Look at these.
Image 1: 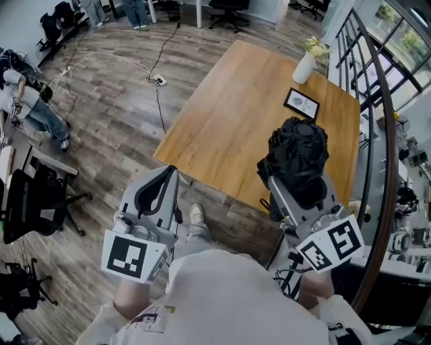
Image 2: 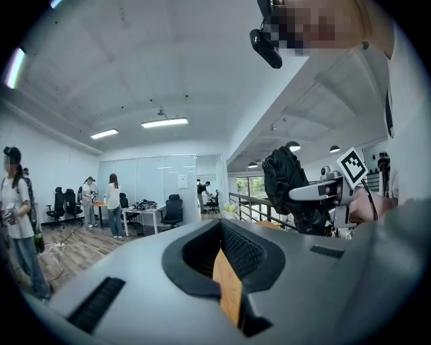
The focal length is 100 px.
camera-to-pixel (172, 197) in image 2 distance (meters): 3.1
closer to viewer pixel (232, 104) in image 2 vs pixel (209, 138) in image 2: pixel (232, 104) in image 2
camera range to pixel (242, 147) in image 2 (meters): 2.5
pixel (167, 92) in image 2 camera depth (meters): 2.2
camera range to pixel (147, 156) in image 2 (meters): 3.3
